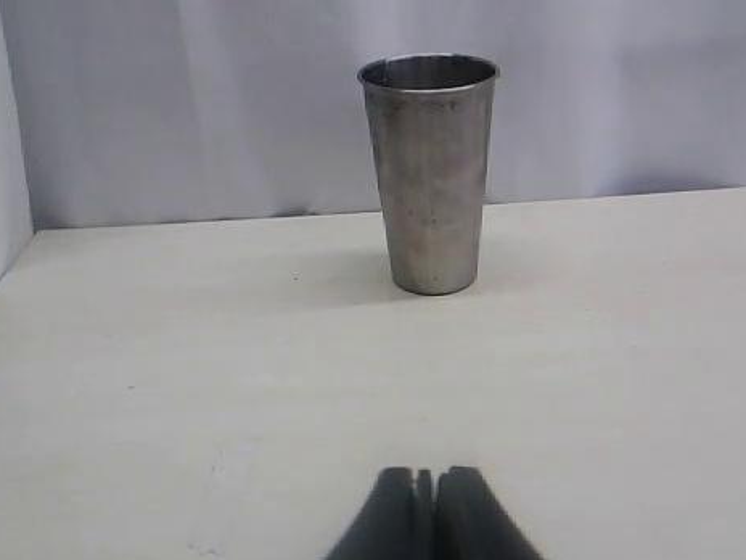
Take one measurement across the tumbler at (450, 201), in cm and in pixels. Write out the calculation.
Physical size ≈ 15.8 cm
Edges: (425, 55), (465, 288)
Size in the image = √((465 - 425)² + (288 - 55)²) = 236 px
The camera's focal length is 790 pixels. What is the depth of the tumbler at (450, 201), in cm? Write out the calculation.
Distance = focal length · physical size / size in the image = 790 · 15.8 / 236 = 52.9 cm
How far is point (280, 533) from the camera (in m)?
0.363
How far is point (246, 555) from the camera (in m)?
0.353
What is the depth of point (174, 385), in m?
0.466
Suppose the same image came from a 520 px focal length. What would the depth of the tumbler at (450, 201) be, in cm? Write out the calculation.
Distance = focal length · physical size / size in the image = 520 · 15.8 / 236 = 34.8 cm
